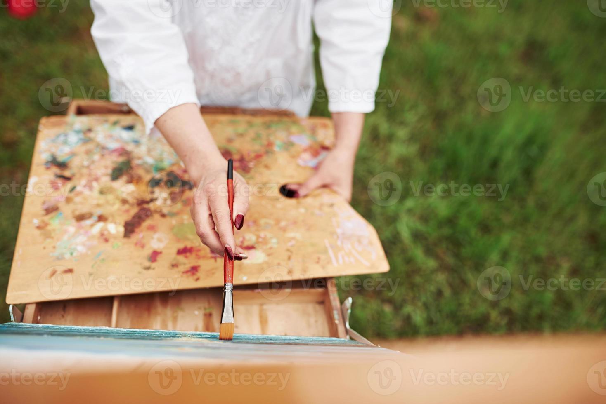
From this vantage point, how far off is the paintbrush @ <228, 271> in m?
Approximately 0.567 m.
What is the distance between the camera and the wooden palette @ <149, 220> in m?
The wooden palette @ <149, 220> sits about 0.694 m away.
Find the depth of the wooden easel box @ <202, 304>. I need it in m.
Somewhere near 0.662 m.
